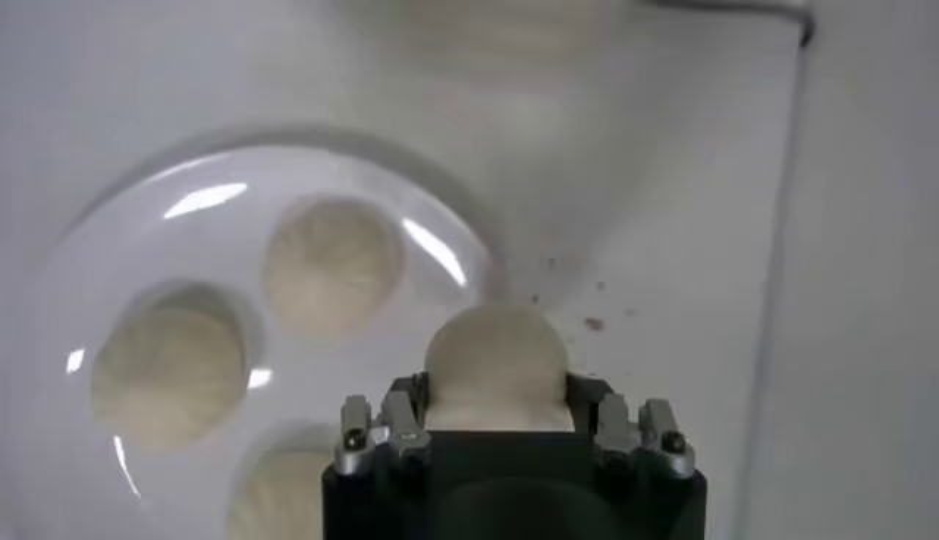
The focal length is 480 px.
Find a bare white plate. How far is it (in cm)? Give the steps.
Position in the image: (181, 231)
Edge pixels: (98, 207), (294, 435)
Span in the image = √((294 − 98)² + (435 − 207)²) = 301 px
Physical span ≈ 20.1 cm
Depth = focal length × physical span / span in the image = 480 × 20.1 / 301 = 32.1 cm
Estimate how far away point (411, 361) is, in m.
0.35
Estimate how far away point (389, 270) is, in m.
0.34
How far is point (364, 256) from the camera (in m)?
0.34
